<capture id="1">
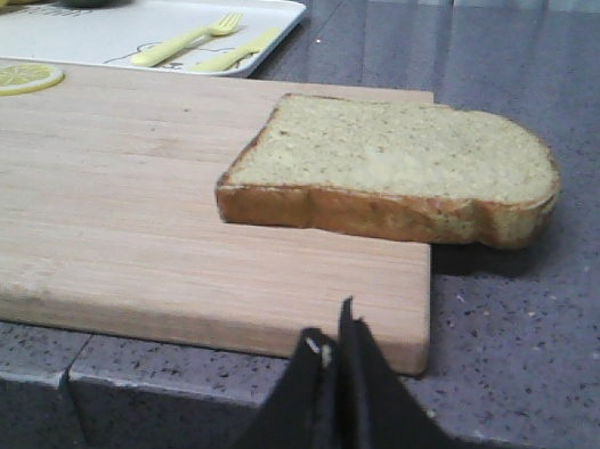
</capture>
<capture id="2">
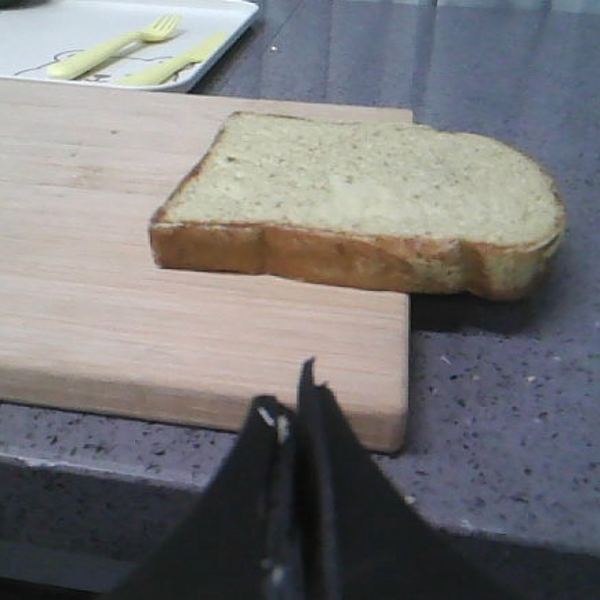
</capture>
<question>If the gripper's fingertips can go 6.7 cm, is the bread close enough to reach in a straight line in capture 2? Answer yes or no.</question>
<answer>No</answer>
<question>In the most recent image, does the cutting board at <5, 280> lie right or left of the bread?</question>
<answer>Left</answer>
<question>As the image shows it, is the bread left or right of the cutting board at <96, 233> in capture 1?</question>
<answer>Right</answer>
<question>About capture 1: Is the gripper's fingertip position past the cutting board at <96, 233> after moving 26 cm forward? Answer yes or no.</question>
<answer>Yes</answer>
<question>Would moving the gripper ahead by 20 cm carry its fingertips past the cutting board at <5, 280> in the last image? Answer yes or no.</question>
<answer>Yes</answer>
